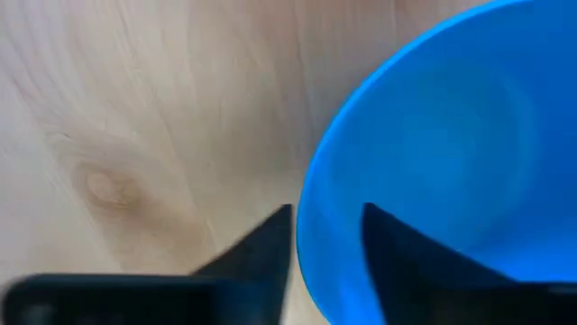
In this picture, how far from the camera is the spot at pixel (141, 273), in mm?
144
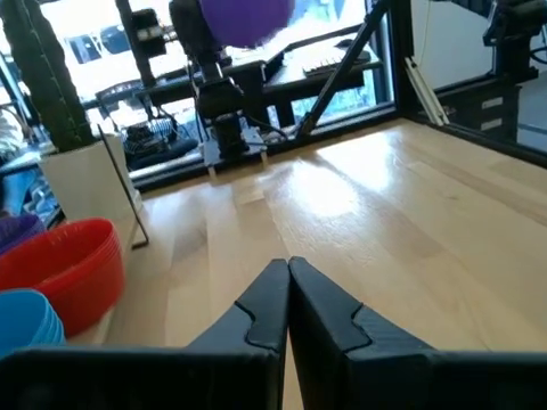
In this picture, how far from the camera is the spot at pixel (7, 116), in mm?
2374
